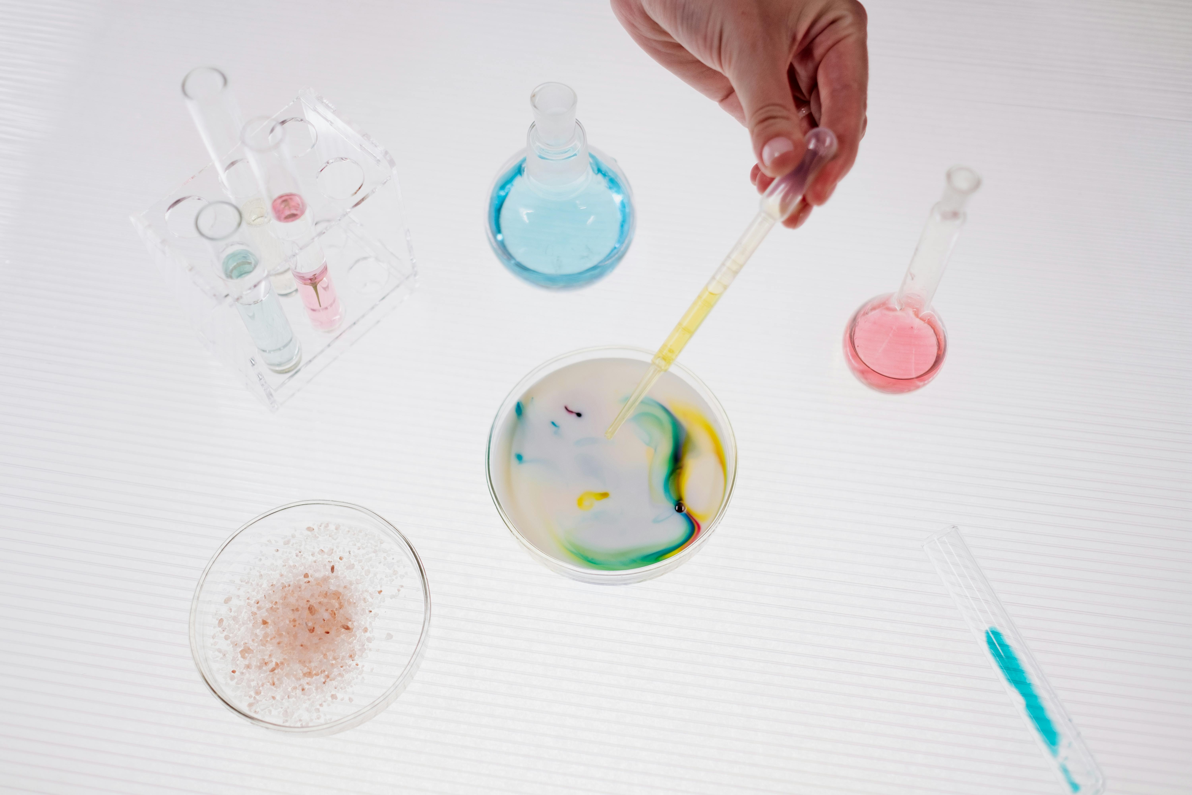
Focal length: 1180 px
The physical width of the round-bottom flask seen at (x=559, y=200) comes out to 5.7 centimetres.
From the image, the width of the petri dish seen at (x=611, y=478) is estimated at 9.0 centimetres.
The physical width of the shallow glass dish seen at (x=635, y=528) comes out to 9.1 centimetres.
